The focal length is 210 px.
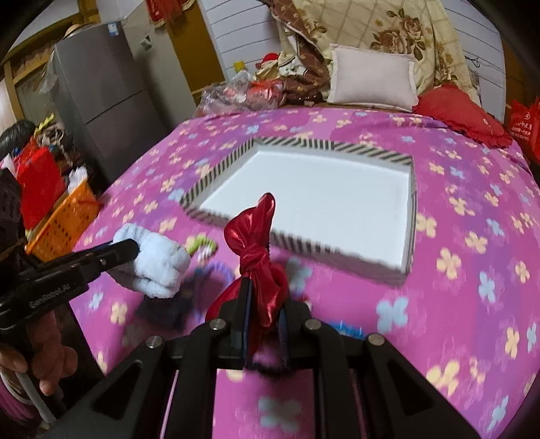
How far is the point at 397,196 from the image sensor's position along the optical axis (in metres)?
0.256

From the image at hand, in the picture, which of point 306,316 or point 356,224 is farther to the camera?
point 356,224

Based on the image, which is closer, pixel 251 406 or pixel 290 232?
pixel 251 406

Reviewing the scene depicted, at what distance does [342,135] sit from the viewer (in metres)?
0.401

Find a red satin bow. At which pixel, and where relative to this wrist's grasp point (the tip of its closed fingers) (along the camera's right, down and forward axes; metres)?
(260, 250), offset (-0.001, -0.025, -0.001)

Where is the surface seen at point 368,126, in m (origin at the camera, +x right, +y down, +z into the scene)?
(0.256, -0.250, 0.398)

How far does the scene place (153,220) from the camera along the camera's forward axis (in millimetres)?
377

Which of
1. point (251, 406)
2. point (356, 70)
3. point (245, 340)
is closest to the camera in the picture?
point (245, 340)

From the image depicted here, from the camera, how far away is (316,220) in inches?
10.57

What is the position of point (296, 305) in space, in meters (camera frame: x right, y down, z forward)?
(0.016, 0.033, 0.088)

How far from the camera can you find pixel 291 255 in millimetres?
242

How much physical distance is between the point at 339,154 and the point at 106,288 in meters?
0.489

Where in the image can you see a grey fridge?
(101, 98)

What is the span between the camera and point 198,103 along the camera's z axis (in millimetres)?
1302

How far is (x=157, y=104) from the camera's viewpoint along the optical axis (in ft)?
4.680

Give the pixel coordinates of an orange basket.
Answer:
(64, 223)

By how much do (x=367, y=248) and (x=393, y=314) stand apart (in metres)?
0.085

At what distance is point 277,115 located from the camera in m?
0.639

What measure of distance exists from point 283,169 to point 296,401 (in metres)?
0.353

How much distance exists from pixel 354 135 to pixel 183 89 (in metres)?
1.519
